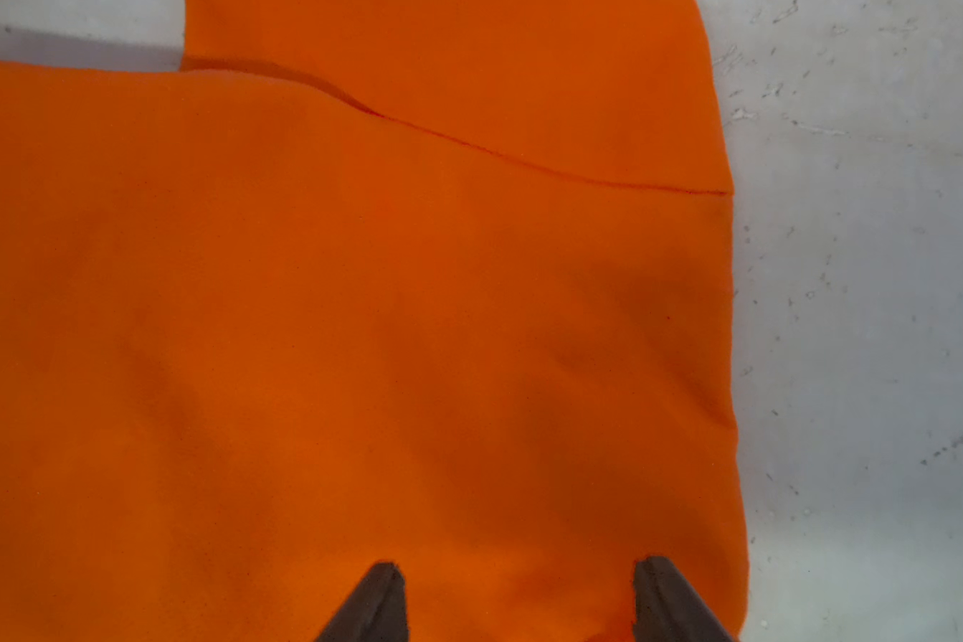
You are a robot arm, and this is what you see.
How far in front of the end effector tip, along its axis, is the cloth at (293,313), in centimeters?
Depth-wise, along the approach, the cloth at (293,313) lies in front of the fingers by 5.7 centimeters.
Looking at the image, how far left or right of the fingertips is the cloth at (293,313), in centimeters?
Lining my fingers up with the cloth at (293,313) takes a sideways move of 6.4 centimeters left.
